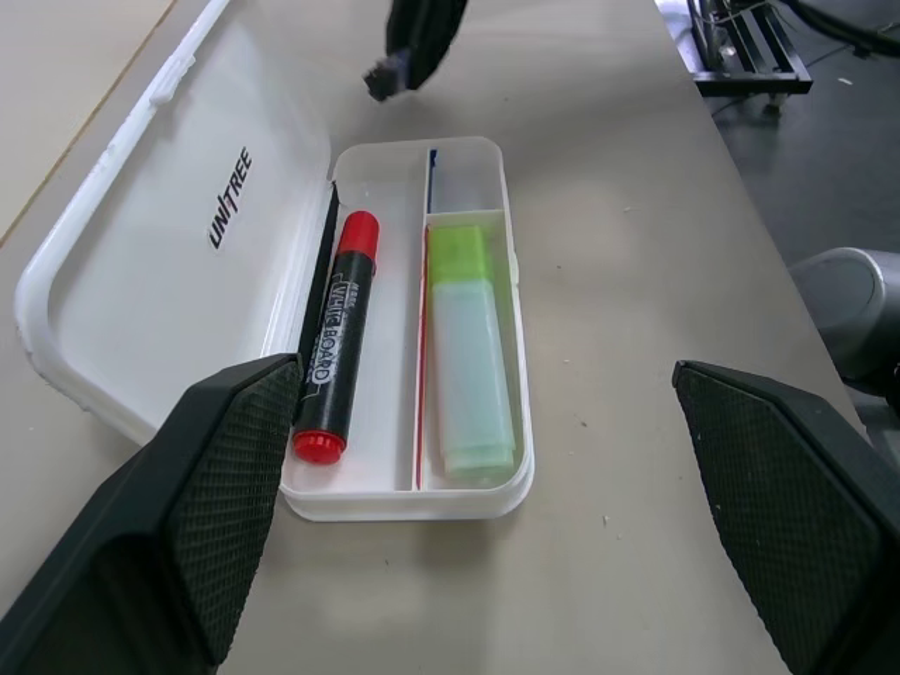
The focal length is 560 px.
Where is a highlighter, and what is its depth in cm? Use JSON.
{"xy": [464, 353], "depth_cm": 20.7}
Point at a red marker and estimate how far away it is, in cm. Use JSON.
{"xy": [339, 339], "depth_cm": 20.0}
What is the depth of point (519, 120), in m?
0.304
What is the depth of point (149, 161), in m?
0.147
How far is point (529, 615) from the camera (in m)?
0.159
